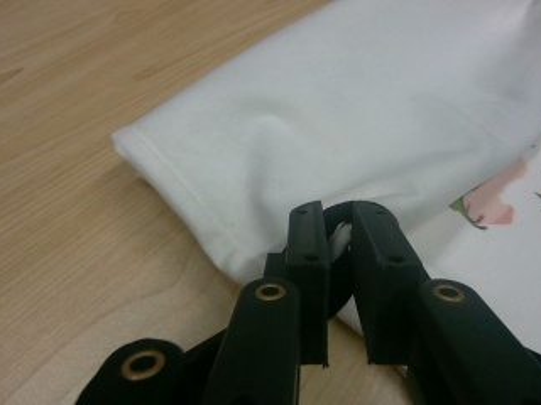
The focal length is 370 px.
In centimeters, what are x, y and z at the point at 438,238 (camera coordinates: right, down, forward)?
(7.1, 1.5, 15.0)

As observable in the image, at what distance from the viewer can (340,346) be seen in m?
0.13

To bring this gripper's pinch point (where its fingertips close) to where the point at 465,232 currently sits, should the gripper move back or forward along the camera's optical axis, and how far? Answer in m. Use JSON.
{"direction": "forward", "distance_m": 0.040}

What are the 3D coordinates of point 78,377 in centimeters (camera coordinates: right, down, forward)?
(-6.3, 5.7, 12.5)

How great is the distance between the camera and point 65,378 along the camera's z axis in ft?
0.41

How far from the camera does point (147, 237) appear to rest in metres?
0.15

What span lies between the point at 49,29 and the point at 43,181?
0.13m

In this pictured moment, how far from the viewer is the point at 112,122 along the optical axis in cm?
19.3

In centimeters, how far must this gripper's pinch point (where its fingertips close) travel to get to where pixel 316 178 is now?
4.3

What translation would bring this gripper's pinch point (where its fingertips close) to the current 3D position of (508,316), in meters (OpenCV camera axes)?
(0.072, 0.036, 0.020)

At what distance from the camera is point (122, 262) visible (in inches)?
5.84

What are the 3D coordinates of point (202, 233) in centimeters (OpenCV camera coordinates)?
(-2.3, 1.1, 12.7)

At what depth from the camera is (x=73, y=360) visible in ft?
0.42

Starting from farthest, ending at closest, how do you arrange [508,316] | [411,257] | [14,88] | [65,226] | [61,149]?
[14,88]
[61,149]
[65,226]
[508,316]
[411,257]

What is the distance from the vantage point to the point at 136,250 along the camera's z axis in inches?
5.95

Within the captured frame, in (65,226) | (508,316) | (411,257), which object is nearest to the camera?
(411,257)

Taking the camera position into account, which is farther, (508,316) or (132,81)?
(132,81)

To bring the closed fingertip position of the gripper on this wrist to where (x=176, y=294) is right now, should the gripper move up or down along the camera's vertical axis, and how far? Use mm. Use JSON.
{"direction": "down", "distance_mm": 27}

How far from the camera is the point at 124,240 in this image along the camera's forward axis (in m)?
0.15

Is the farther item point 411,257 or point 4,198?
point 4,198

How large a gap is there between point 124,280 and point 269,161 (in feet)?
0.24

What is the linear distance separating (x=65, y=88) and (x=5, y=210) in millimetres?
79

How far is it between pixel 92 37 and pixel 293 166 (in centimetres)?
16.8

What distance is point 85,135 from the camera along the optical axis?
0.615 ft

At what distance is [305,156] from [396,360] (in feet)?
0.34

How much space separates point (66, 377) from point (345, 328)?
0.09m

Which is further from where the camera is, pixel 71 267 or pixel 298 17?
pixel 298 17
